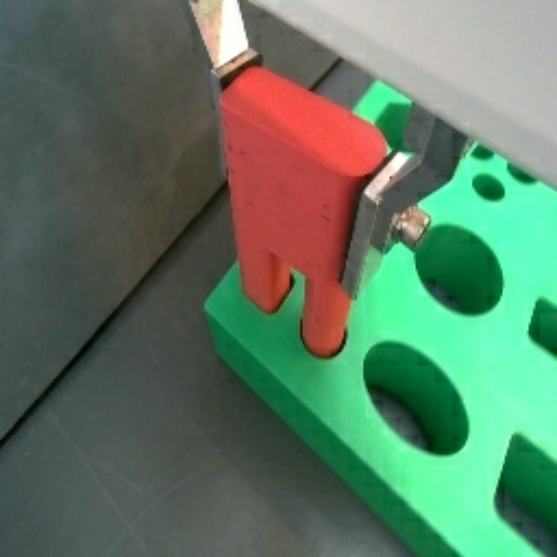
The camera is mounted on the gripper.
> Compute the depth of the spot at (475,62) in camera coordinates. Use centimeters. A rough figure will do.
6
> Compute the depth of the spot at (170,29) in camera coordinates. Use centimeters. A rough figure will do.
27
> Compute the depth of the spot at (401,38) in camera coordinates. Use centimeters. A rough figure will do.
7
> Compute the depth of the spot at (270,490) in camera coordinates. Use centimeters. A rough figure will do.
20
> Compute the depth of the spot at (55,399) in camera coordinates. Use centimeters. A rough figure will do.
23
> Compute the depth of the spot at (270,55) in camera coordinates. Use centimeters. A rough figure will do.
33
